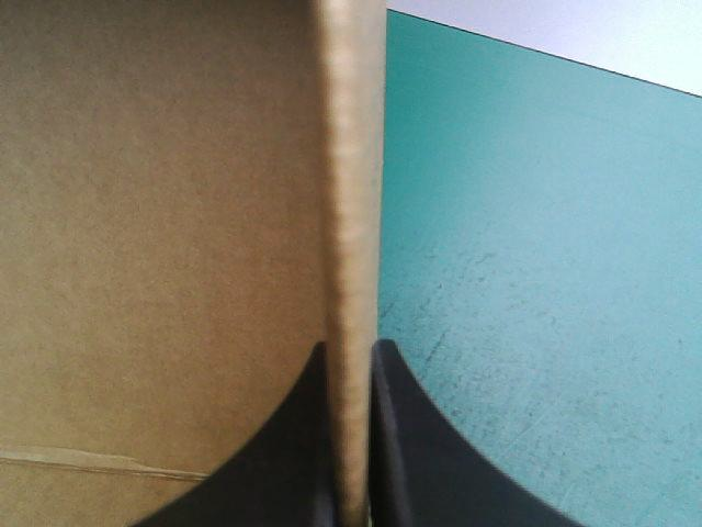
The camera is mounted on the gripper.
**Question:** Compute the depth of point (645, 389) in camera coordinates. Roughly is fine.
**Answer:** 38 centimeters.

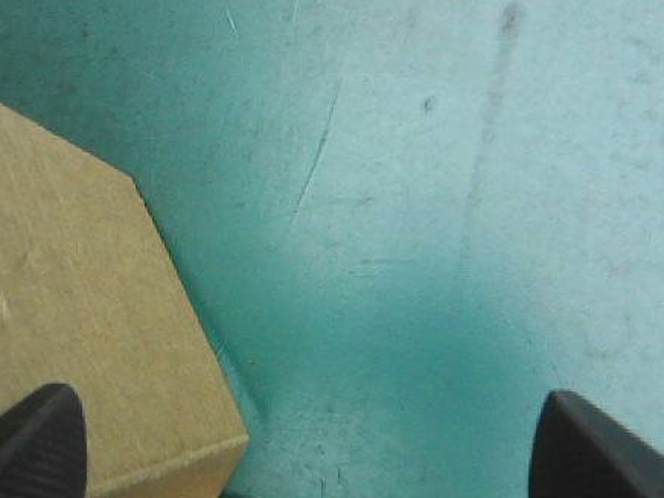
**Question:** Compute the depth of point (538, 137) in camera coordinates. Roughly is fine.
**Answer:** 25 centimeters.

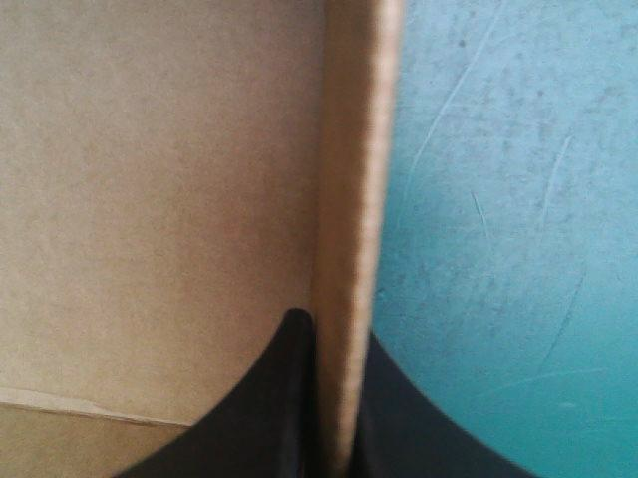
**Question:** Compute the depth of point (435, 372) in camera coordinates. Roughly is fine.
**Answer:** 19 centimeters.

